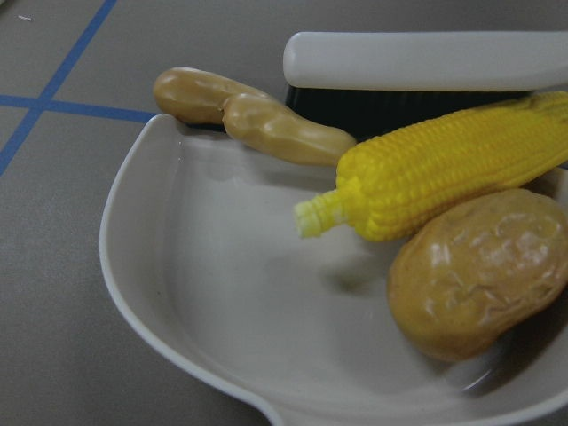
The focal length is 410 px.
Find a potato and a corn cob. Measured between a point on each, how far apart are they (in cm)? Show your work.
Potato: pixel (484, 266), depth: about 15.6 cm
Corn cob: pixel (403, 177), depth: about 18.4 cm
Offset across the image: about 4.3 cm
Depth offset = 18.4 - 15.6 = 2.8 cm
Straight-line distance = sqrt(offset across the image^2 + depth offset^2) = sqrt(4.3^2 + 2.8^2) = 5.1 cm
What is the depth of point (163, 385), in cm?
19.0
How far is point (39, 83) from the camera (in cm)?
29.7
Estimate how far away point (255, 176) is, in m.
0.251
